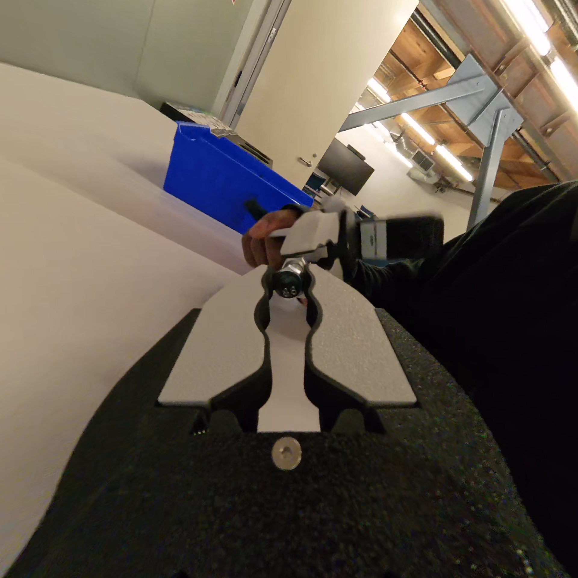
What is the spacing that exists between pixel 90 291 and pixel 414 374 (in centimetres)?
21.5

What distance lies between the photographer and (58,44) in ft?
1.60

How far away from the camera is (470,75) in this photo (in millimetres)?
2677

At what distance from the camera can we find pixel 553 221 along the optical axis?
0.27 metres

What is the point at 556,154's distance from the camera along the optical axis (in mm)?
3092

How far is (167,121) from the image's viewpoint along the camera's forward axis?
823 mm

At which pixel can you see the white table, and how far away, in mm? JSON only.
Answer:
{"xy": [78, 219], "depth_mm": 230}

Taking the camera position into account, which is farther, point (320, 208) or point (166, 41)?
point (166, 41)

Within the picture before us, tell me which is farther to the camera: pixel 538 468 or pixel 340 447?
pixel 538 468

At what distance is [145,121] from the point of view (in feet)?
2.16

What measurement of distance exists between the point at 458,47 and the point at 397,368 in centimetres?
407.1

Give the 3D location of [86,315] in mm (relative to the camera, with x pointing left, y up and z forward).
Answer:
(138, -18, 165)

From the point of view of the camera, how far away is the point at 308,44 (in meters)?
2.16

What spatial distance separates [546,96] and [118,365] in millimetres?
4682

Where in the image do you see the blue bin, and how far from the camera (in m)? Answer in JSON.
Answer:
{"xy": [219, 178], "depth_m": 0.375}

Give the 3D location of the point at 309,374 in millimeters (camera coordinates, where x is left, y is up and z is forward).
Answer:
(-6, -26, 75)

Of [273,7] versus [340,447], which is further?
[273,7]

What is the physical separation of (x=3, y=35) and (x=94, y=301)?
22.92 inches

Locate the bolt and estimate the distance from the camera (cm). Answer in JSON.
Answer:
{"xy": [287, 286], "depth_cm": 12.5}

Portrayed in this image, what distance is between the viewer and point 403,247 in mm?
243
